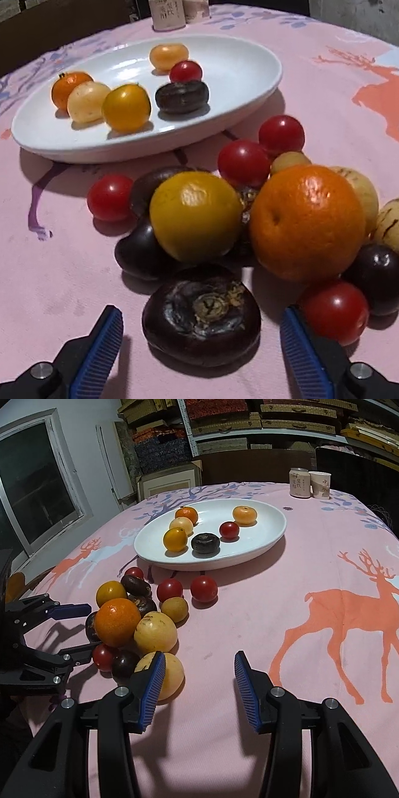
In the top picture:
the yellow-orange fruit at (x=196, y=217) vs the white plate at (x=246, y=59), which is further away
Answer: white plate
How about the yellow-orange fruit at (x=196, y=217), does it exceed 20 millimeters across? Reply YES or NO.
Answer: YES
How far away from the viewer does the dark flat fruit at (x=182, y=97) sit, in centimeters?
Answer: 21.8
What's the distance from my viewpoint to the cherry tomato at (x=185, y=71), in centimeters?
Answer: 25.4
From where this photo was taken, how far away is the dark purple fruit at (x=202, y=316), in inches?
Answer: 4.4
